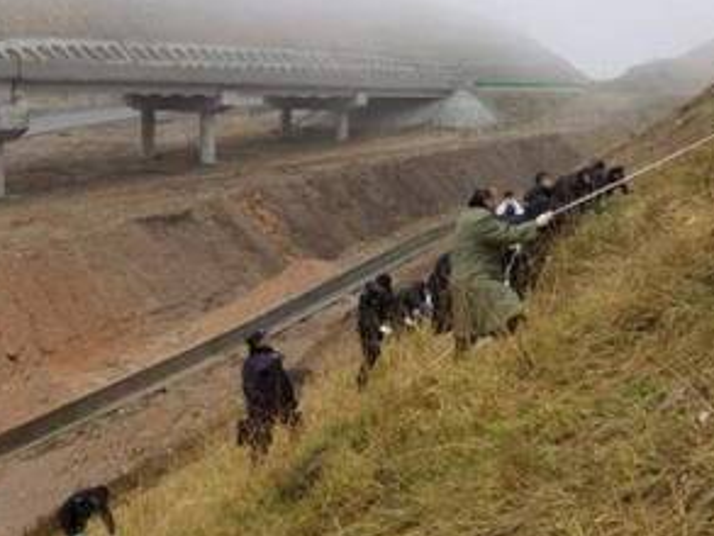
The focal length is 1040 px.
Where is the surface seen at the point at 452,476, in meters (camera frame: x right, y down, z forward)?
(0.41, 0.89, 4.51)

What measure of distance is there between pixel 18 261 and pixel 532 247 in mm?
25244

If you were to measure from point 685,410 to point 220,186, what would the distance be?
40664mm

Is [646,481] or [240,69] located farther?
[240,69]

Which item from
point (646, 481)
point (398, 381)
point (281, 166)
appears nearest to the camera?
point (646, 481)

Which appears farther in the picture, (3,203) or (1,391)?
(3,203)

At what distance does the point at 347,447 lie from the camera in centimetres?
571

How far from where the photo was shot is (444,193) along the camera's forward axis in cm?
5274

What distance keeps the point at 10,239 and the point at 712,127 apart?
22212 mm

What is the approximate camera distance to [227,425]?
19268 millimetres

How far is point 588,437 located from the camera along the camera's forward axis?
414cm

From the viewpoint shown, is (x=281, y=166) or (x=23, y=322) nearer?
(x=23, y=322)

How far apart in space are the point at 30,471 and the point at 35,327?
26.4 feet

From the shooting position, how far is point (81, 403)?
27.3m

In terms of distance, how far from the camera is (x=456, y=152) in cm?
5693

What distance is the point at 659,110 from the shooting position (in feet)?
243

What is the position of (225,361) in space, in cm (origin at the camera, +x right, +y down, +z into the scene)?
(-353, 255, 2993)

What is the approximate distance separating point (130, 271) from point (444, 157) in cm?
2489

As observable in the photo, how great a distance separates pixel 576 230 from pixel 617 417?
572cm

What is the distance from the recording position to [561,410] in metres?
4.48

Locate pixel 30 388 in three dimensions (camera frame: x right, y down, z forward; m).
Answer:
(-8.06, 2.97, 28.11)

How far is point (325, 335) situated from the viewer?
29.6 metres

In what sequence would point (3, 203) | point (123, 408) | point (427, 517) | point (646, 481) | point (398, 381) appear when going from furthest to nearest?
point (3, 203) → point (123, 408) → point (398, 381) → point (427, 517) → point (646, 481)
